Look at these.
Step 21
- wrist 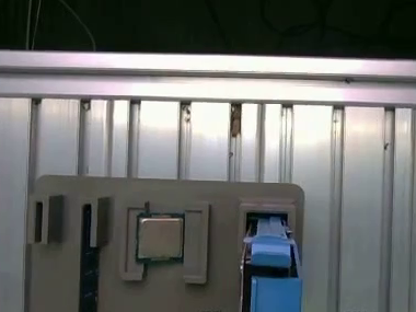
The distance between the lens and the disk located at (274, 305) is 7 in.
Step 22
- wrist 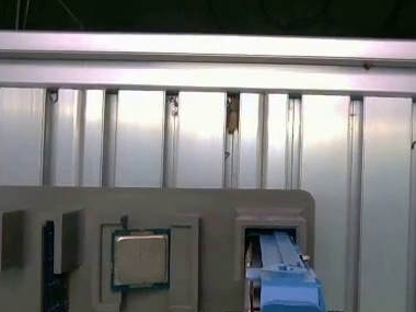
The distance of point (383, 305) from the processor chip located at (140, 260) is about 6 in.
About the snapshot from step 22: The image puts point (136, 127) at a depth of 11 in.
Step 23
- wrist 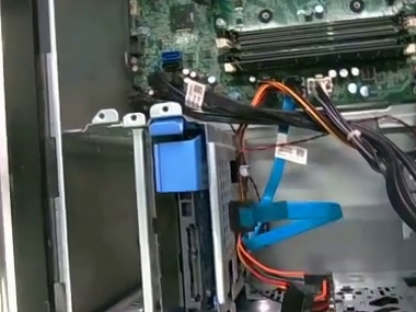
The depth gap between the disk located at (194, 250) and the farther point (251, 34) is 5 in.
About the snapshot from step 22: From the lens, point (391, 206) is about 11 in away.
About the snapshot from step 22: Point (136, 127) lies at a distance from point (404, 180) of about 7 in.
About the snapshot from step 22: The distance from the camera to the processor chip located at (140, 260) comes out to 10 in.
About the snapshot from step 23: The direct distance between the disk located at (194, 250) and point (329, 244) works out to 7 in.
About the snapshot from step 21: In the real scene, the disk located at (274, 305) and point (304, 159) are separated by 7 in, point to point.
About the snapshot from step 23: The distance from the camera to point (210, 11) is 15 in.
